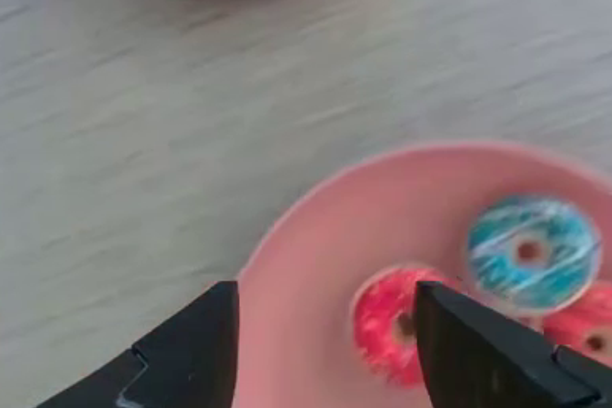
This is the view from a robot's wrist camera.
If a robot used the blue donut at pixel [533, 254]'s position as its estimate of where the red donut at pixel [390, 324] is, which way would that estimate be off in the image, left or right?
right
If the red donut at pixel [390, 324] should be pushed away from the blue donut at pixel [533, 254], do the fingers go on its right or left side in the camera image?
right
